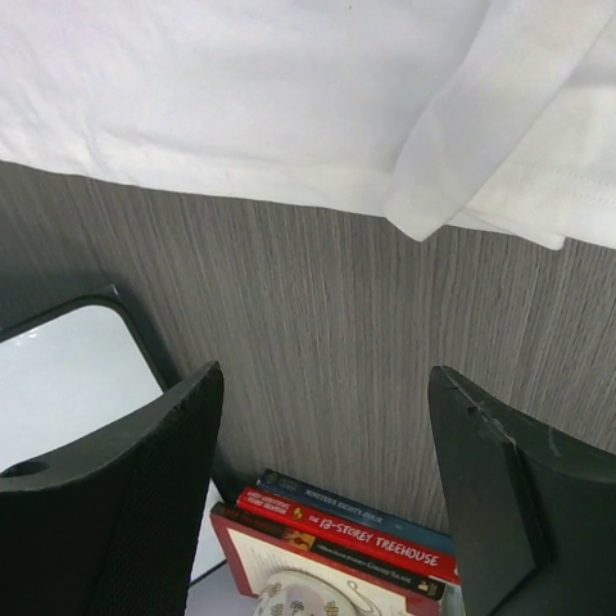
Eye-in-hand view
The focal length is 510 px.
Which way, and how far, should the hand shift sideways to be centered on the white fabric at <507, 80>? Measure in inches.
Right: 2.1 in.
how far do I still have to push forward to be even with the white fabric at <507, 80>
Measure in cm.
6.6 cm.
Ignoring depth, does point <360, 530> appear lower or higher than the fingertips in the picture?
Lower.
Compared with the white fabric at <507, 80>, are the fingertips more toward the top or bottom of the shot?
Bottom.
